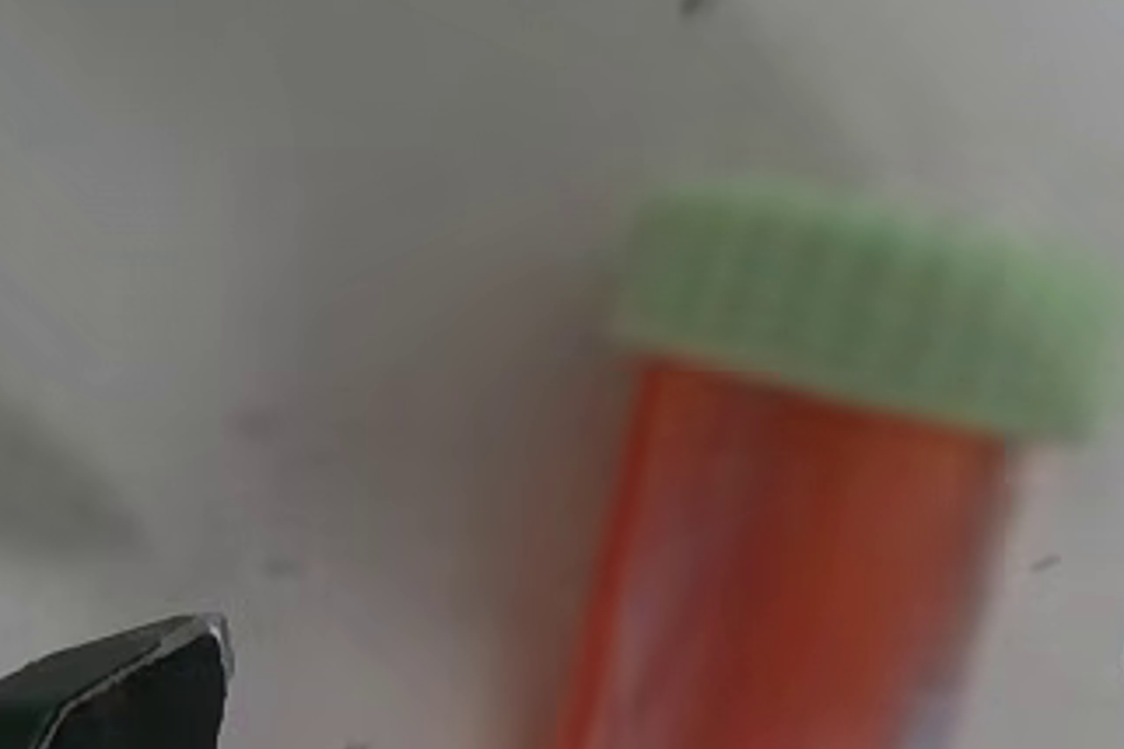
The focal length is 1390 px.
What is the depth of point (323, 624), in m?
0.111
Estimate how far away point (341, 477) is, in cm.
10.9
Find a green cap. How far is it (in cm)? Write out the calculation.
Position in the image: (964, 327)
Edges: (630, 251), (1112, 358)
Size in pixels = sqrt((1112 - 630)**2 + (358 - 251)**2) = 494 px
Physical size ~ 4.1 cm
Depth = focal length * physical size / size in pixels = 1390 * 4.1 / 494 = 11.5 cm
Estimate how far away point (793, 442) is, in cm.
10.4
